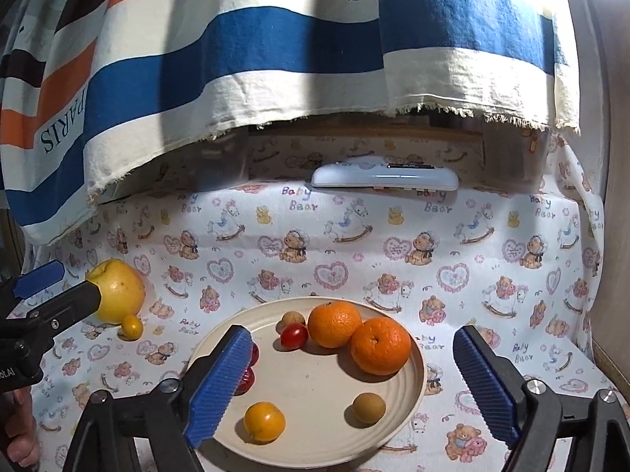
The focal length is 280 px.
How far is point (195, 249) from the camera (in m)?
0.291
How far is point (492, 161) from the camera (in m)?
0.285
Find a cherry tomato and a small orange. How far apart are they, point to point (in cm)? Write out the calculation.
Cherry tomato: at (296, 335), depth ≈ 24.7 cm
Small orange: at (333, 322), depth ≈ 23.6 cm
Gap in the image plane ≈ 3.9 cm
Depth gap = 24.7 − 23.6 = 1.1 cm
Distance = √(gap in the image plane² + depth gap²) = √(3.9² + 1.1²) = 4.1 cm
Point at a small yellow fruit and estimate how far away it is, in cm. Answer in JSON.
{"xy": [369, 407], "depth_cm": 17.1}
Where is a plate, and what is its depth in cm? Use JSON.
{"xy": [313, 384], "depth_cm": 20.9}
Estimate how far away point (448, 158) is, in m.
0.354
